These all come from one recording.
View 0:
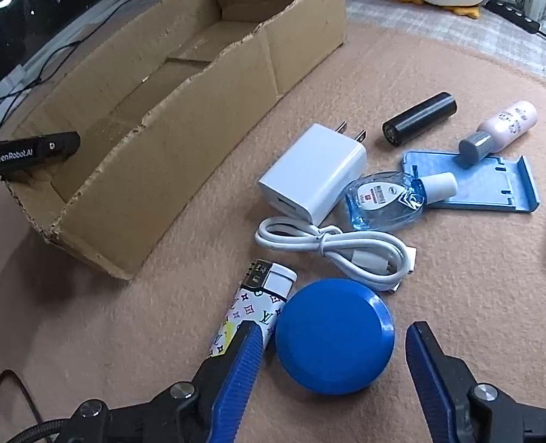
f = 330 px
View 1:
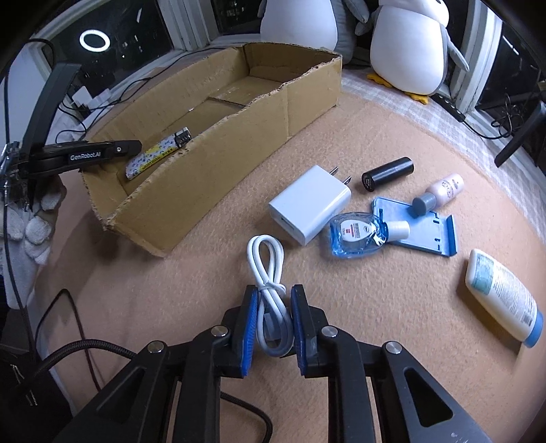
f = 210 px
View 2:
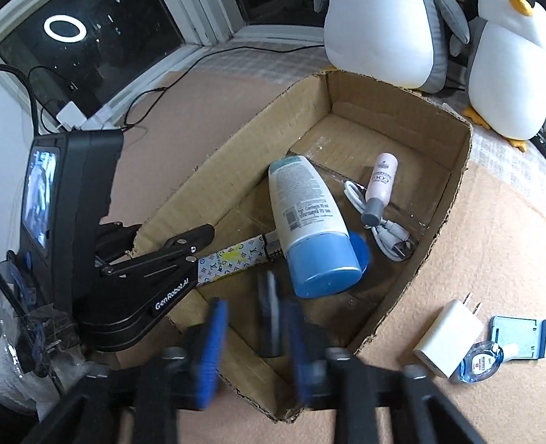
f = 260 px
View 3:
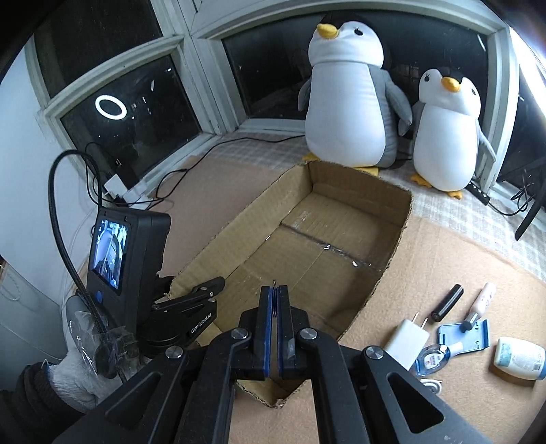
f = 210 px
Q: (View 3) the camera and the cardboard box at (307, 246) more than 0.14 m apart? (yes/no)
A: yes
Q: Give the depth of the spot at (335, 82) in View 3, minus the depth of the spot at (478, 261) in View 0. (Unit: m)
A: 0.11
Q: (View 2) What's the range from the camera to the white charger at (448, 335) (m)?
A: 0.13
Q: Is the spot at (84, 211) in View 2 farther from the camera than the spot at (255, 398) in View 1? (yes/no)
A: no
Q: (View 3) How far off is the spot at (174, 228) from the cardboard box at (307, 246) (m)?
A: 0.25
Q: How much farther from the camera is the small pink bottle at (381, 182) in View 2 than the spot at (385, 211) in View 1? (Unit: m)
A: 0.05
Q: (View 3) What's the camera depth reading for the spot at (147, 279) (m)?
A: 0.12
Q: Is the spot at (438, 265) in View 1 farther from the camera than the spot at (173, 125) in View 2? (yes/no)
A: no
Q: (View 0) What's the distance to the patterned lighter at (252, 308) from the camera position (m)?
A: 0.14
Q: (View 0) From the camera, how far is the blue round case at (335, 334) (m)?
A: 0.12
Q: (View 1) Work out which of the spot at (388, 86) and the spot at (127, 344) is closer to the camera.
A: spot at (127, 344)
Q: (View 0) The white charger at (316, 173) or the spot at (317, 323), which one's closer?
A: spot at (317, 323)
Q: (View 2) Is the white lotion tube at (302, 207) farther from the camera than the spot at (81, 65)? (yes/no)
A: no
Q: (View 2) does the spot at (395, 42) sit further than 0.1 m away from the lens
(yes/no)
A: yes
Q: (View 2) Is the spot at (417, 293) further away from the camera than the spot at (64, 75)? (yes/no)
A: no
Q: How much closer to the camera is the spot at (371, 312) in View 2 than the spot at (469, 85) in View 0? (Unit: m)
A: 0.03
